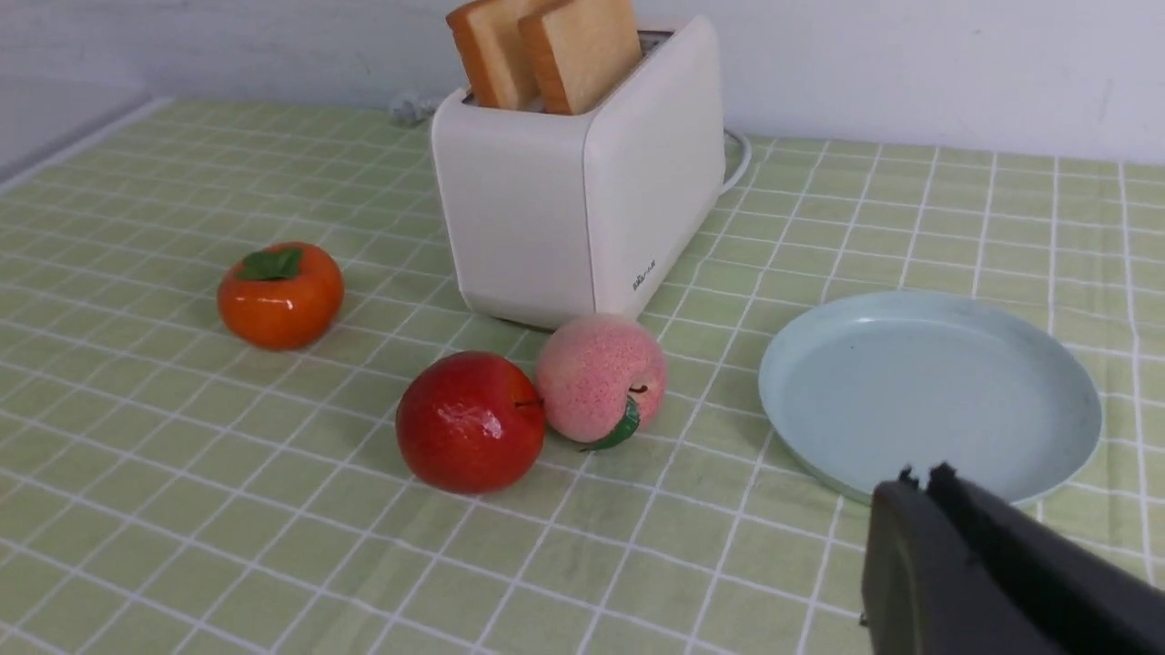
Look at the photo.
- Compare the round blue-green plate with the red apple: which one is closer to the camera?
[A] the red apple
[B] the round blue-green plate
- A
- Tell me the width of the pink peach in the real world.
[A] 4 cm
[B] 8 cm
- B
- Judging by the image, how wide do you think the red apple is?
[A] 8 cm
[B] 1 cm
[C] 4 cm
[D] 2 cm
- A
- Need depth of the pink peach from the camera.
[A] 46 cm
[B] 22 cm
- A
